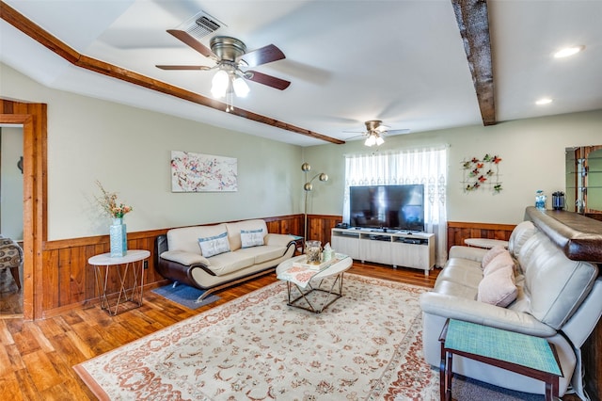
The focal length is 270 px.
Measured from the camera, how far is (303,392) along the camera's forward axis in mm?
1871

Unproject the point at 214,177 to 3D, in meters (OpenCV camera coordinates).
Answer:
(-1.46, -0.39, 4.64)

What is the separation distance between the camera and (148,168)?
12.5 ft

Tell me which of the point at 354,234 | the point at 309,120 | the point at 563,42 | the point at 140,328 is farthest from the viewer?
the point at 354,234

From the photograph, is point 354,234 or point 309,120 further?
point 354,234

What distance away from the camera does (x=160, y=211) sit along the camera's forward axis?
3945 mm

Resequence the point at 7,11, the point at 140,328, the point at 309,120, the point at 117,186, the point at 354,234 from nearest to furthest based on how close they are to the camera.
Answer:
1. the point at 7,11
2. the point at 140,328
3. the point at 117,186
4. the point at 309,120
5. the point at 354,234

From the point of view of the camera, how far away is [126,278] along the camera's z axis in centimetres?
363

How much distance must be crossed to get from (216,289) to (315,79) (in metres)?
2.83

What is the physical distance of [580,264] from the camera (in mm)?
1535

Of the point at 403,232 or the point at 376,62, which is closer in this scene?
the point at 376,62

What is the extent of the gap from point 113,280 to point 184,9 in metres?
3.29

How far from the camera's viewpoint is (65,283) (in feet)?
10.2

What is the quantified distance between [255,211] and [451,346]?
171 inches

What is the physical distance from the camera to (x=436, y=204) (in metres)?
4.98

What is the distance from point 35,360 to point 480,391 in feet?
11.1

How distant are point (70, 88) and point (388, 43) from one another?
3361mm

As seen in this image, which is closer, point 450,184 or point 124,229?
point 124,229

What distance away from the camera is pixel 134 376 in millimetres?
2010

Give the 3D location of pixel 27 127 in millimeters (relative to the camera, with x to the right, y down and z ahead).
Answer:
(-2895, -772, 2900)

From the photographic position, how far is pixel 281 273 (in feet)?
10.2

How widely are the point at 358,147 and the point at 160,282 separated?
4.43 metres

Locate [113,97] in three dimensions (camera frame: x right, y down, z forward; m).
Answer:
(-2.25, -1.24, 3.29)
